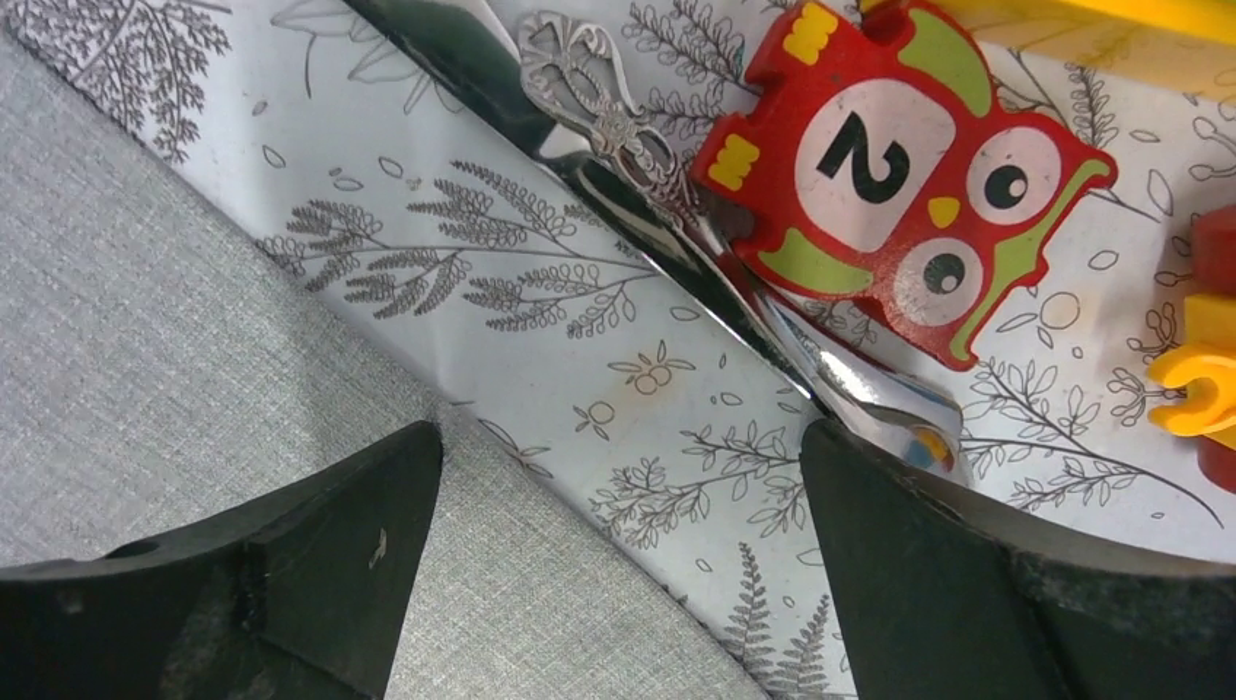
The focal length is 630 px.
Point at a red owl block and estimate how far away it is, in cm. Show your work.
Position in the image: (911, 188)
Endpoints: (750, 69), (1035, 282)
Size in the image = √((1035 - 750)² + (282 - 69)²) = 356 px
Physical size ≈ 6.9 cm
Distance = focal length · physical size / size in the image = 630 · 6.9 / 356 = 12.2 cm
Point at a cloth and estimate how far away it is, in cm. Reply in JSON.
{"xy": [194, 387], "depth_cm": 14.7}
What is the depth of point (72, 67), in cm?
12.7
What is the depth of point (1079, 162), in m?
0.116
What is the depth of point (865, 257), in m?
0.121
